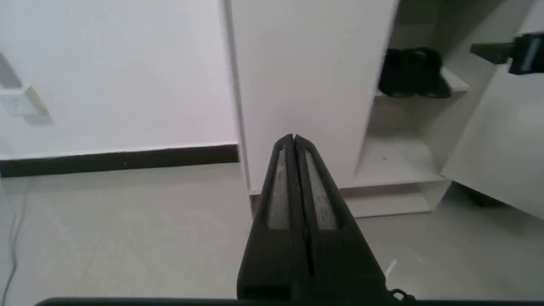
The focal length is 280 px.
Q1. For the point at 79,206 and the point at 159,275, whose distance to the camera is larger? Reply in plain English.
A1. It's the point at 79,206.

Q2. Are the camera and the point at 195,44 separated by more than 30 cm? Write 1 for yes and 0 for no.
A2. 1

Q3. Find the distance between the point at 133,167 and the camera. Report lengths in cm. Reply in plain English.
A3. Roughly 72.3 cm from the viewpoint.

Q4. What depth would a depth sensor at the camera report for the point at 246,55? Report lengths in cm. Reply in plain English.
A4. Depth: 35.6 cm.

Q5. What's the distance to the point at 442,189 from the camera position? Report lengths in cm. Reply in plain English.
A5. About 58.2 cm from the camera.

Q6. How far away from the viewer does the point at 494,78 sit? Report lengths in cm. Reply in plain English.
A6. The camera is 41.2 cm from the point at 494,78.

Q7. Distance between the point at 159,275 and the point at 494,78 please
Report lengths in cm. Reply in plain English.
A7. Looks like 67.7 cm.

